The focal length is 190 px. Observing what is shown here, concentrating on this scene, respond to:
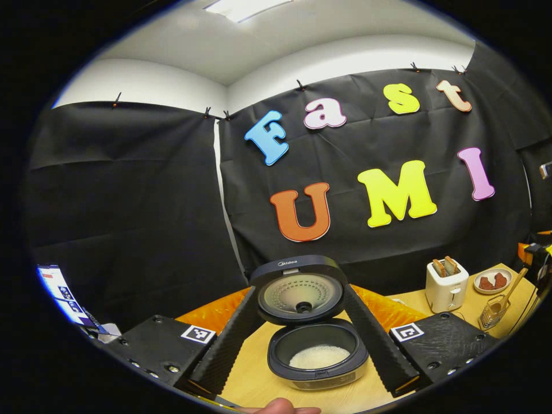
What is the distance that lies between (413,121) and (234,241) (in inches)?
49.22

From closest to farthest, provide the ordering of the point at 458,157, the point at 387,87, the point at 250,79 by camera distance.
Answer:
the point at 458,157, the point at 387,87, the point at 250,79

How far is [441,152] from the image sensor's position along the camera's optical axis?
554mm

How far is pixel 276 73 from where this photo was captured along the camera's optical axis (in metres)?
1.282

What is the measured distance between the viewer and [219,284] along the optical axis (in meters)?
0.885

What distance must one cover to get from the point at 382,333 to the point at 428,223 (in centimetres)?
80.5

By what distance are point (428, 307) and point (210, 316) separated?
0.659 m

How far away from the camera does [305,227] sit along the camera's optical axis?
89.2 cm

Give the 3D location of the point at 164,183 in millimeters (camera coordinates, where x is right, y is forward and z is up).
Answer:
(-572, 808, 134)

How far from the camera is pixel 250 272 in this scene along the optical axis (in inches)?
41.01

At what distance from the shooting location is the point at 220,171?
44.28 inches

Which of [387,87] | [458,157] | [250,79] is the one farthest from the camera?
[250,79]

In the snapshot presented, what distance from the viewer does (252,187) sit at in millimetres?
1049

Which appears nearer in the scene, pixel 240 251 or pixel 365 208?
pixel 365 208

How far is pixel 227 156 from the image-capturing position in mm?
1126

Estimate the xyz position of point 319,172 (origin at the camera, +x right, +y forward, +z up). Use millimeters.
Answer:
(212, 866, 191)

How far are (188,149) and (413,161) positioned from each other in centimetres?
118.7

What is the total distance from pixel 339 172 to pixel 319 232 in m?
0.341

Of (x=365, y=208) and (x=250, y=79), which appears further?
(x=250, y=79)

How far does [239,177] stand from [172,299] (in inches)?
33.39

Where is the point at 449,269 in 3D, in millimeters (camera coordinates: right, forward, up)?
(537, 353, -234)

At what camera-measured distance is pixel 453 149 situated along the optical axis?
516mm

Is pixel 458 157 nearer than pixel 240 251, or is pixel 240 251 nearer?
pixel 458 157
